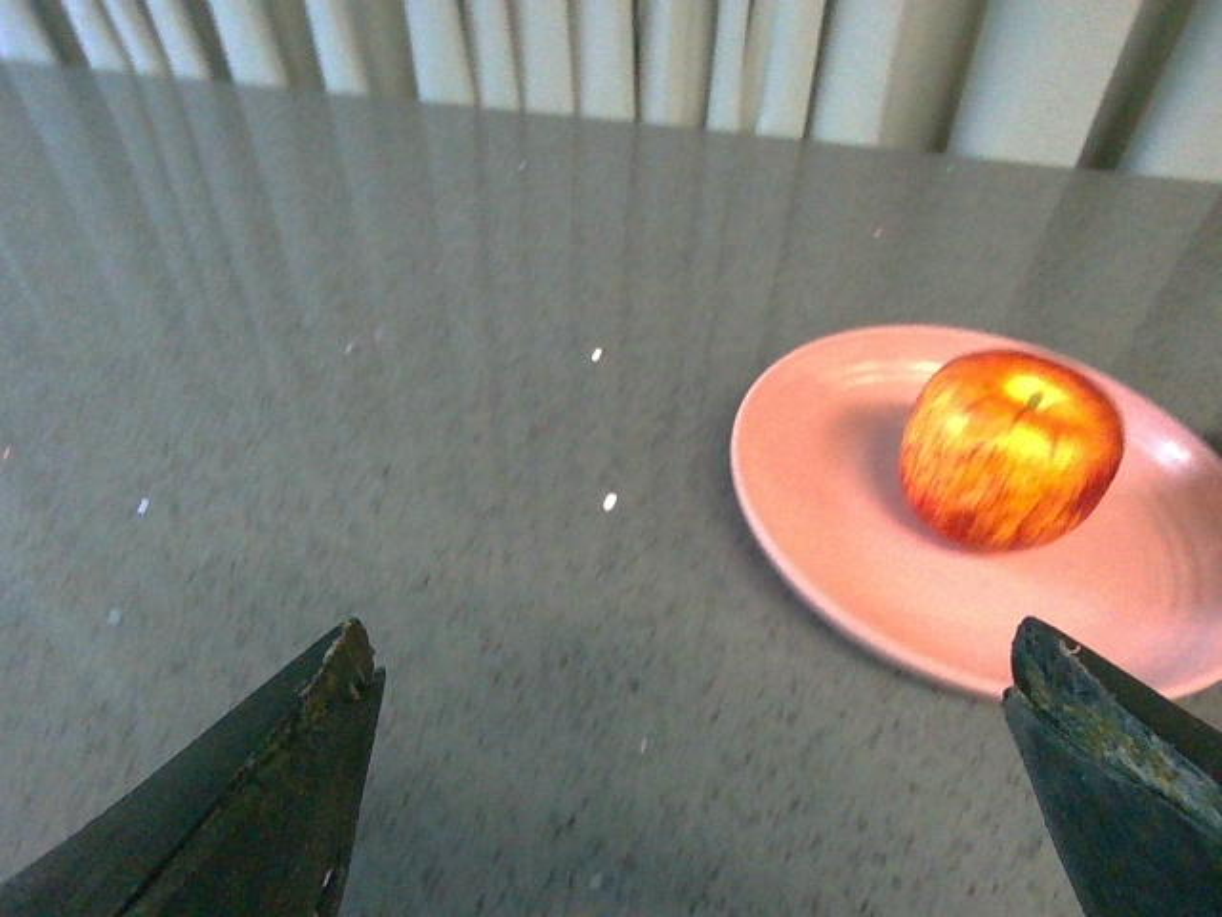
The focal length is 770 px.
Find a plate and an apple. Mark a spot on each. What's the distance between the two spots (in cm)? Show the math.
Plate: at (1131, 583), depth ≈ 27.9 cm
Apple: at (1012, 449), depth ≈ 24.8 cm
Offset in the image plane ≈ 7.8 cm
Depth offset = 27.9 - 24.8 = 3.1 cm
Total distance = √(offset in the image plane² + depth offset²) = √(7.8² + 3.1²) = 8.4 cm
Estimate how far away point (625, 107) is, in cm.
63.3
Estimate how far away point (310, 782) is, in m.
0.081
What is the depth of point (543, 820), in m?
0.222
